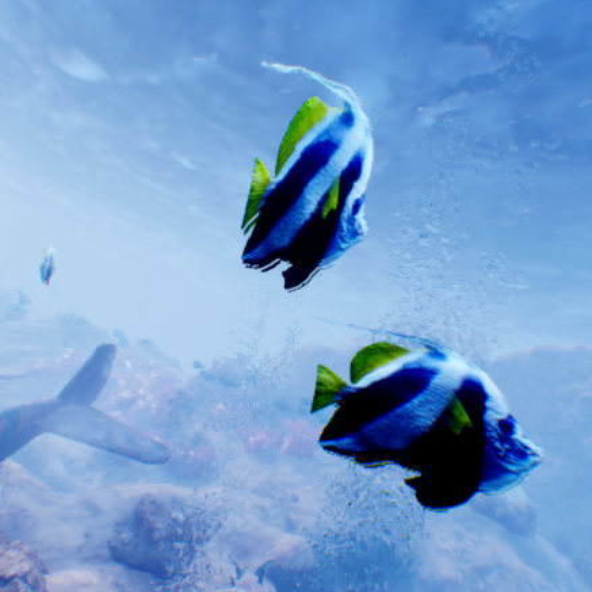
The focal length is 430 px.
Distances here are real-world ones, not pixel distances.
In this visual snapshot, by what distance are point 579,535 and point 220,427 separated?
14.6 metres

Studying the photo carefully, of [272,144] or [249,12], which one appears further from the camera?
[272,144]

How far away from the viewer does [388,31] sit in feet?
33.7

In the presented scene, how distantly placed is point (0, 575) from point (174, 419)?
552 inches

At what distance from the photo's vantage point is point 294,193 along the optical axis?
1319 mm

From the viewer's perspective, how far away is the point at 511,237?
1870 centimetres

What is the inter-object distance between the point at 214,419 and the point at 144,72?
14222mm

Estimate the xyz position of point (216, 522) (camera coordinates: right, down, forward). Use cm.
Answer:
(-190, 530, 1032)

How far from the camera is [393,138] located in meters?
14.5

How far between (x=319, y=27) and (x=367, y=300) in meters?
31.1

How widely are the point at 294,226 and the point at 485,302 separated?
3028cm

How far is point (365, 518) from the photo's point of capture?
494 inches

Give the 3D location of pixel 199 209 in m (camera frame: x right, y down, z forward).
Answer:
(-6.82, -6.13, 30.06)

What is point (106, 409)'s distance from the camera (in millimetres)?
19268

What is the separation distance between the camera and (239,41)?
12218 mm

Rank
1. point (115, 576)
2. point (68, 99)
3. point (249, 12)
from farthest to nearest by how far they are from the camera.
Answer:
point (68, 99)
point (249, 12)
point (115, 576)

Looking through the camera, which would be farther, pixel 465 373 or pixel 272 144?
pixel 272 144

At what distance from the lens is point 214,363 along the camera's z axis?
895 inches

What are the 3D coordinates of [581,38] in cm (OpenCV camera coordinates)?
(586, -531, 895)

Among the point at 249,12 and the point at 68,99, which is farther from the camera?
the point at 68,99

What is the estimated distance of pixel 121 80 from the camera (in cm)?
1648

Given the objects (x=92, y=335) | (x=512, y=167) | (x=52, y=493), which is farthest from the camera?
(x=92, y=335)

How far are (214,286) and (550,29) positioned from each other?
63.7 metres
